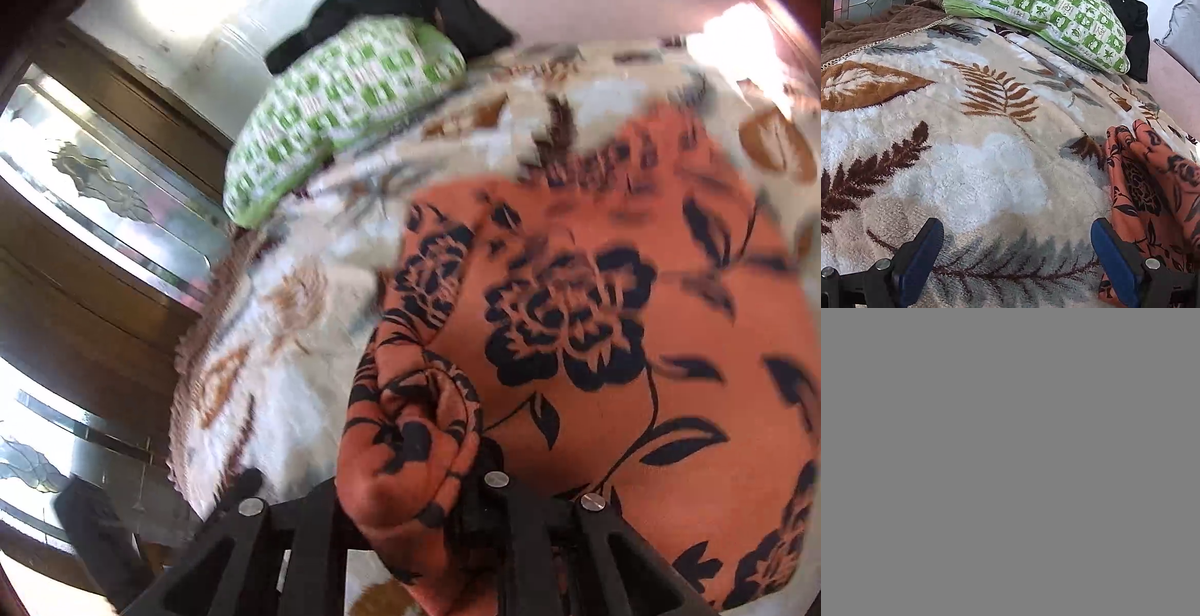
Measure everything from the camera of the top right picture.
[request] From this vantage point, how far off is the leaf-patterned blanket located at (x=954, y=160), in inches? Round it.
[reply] 7
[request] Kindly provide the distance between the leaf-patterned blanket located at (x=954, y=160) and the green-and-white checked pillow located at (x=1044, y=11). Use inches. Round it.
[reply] 17
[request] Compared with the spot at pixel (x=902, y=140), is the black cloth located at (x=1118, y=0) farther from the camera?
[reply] Yes
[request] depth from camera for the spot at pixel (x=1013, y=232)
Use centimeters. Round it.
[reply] 16
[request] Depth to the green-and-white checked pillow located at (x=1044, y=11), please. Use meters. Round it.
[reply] 0.41
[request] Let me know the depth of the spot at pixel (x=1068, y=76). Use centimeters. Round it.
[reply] 43
